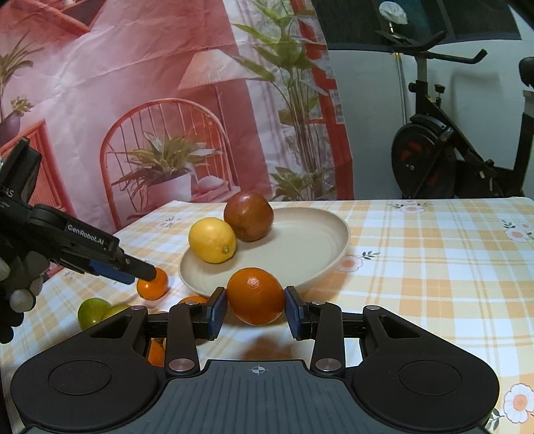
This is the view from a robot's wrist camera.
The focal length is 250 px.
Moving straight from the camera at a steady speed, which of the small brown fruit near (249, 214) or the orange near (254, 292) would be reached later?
The small brown fruit.
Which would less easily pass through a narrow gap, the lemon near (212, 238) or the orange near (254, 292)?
The lemon.
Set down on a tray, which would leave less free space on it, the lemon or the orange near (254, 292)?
The lemon.
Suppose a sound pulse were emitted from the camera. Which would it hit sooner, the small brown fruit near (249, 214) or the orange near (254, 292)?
The orange.
